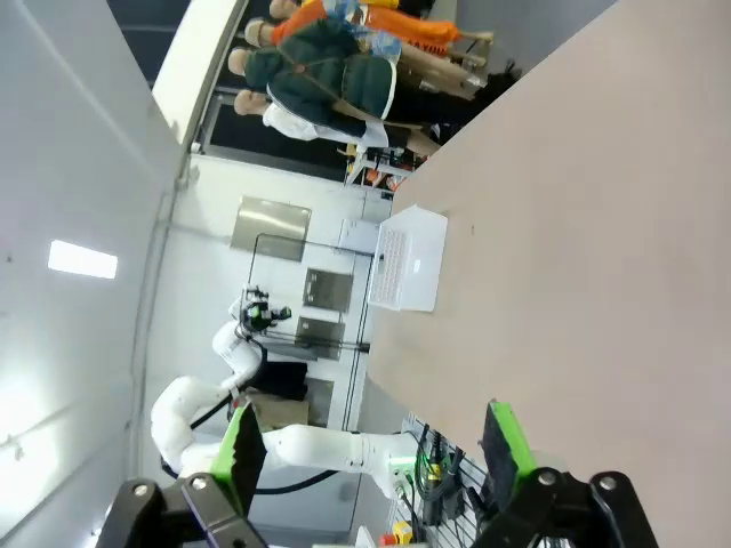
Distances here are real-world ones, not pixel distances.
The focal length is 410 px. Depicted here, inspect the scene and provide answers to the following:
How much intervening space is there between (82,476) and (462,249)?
11.821 ft

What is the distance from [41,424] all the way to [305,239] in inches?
122.67

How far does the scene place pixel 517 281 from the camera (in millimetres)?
539

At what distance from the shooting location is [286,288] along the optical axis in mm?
4319

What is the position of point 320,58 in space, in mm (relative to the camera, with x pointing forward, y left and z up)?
(1900, 244, 1186)

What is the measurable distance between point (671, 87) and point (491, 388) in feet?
1.455

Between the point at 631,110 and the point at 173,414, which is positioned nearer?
the point at 631,110

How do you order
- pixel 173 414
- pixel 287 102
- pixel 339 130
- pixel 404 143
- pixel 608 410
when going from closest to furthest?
pixel 608 410, pixel 173 414, pixel 287 102, pixel 339 130, pixel 404 143

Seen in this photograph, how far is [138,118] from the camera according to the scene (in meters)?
2.765

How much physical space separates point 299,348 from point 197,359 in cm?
110.9

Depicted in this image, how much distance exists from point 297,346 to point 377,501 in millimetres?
1795

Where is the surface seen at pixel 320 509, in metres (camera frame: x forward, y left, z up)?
(3.946, 0.500, -2.323)

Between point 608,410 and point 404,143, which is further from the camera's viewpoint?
point 404,143

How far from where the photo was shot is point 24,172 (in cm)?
160.7

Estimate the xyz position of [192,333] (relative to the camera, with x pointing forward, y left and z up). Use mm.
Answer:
(4075, 1836, -465)

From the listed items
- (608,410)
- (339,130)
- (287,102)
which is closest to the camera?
(608,410)

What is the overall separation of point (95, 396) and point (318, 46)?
121.96 inches

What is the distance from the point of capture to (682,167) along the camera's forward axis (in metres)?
0.283

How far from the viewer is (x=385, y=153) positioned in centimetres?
317.8

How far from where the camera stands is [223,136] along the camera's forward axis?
4.155 metres

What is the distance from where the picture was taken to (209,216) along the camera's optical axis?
162.45 inches

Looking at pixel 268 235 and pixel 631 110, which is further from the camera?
pixel 268 235

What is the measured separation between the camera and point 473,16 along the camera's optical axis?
9.786ft
